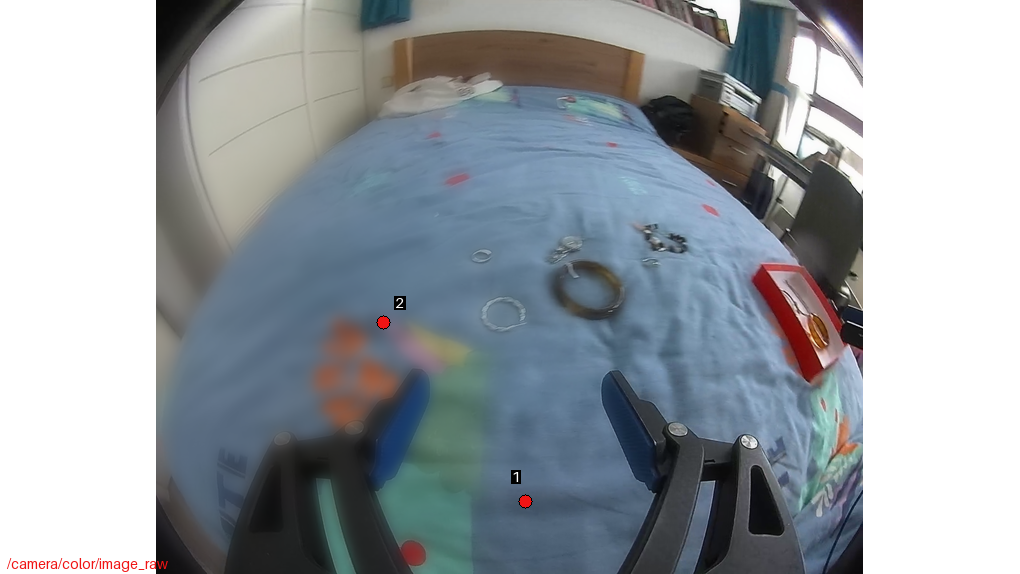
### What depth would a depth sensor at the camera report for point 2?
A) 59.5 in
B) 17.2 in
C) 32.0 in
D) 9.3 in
D) 9.3 in

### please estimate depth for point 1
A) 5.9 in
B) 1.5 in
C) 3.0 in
A) 5.9 in

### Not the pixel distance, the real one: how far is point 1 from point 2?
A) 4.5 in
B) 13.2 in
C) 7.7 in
C) 7.7 in

